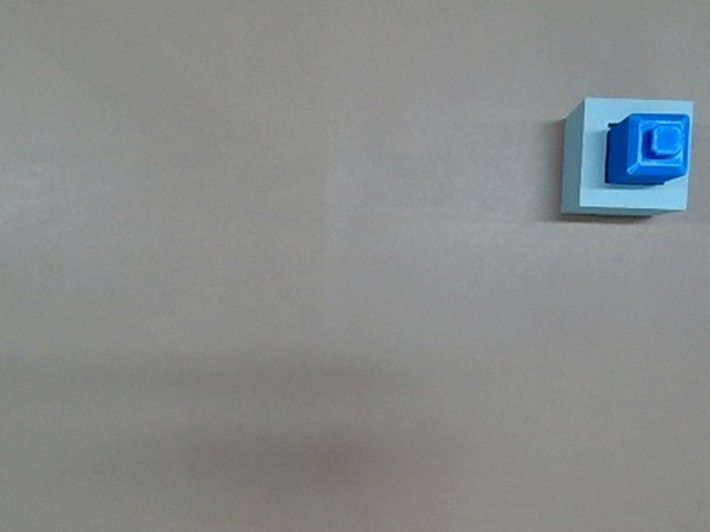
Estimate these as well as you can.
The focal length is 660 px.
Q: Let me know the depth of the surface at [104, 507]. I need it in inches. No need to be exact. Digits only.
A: 26
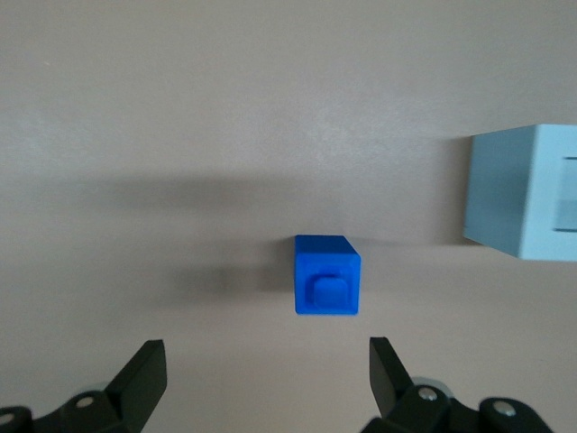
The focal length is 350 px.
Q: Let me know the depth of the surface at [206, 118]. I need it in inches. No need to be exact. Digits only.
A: 12
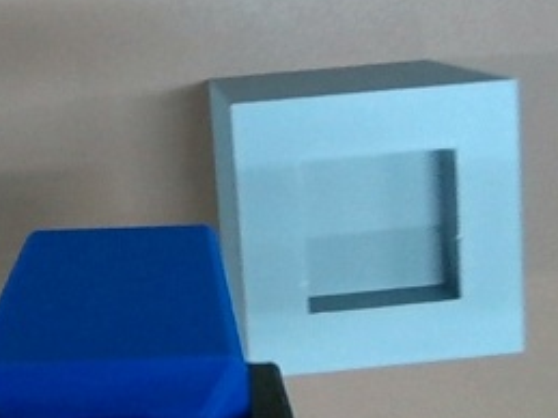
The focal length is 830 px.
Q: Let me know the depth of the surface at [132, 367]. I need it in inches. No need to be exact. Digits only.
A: 5
